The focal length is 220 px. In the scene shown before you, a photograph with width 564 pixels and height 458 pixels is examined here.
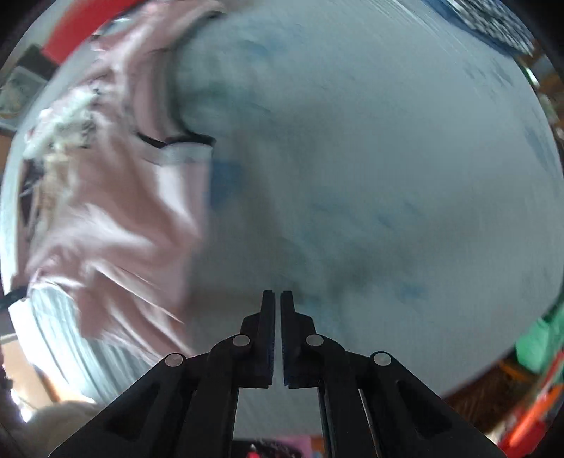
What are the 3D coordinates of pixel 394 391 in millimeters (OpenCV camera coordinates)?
(38, 50, 51)

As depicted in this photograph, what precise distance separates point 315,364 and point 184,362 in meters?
0.048

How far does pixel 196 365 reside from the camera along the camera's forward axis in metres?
0.065

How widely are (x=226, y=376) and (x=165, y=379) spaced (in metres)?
0.021

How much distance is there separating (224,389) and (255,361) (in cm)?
2.0

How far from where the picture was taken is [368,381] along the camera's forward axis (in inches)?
2.40

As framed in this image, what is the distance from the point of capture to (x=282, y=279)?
142 millimetres

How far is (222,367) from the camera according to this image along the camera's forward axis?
2.44 inches

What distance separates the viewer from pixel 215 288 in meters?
0.143

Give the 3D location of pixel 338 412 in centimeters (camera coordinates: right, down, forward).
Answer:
(1.7, 4.9, 4.5)

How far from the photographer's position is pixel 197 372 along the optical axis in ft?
0.207

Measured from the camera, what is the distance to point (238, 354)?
7.0cm

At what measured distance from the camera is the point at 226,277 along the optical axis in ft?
0.473
